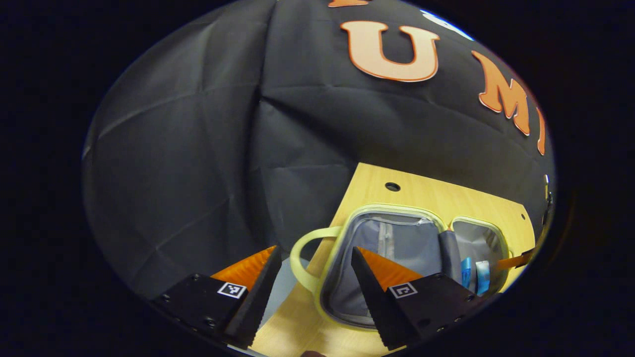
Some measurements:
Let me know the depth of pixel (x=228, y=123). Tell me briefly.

Maybe 16.5 inches.

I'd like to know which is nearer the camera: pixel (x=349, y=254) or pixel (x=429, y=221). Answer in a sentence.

That would be pixel (x=349, y=254).

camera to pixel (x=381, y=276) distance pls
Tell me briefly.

Roughly 3.2 inches from the viewpoint.

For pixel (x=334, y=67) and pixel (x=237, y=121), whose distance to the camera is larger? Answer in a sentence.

Pixel (x=237, y=121) sits farther back.

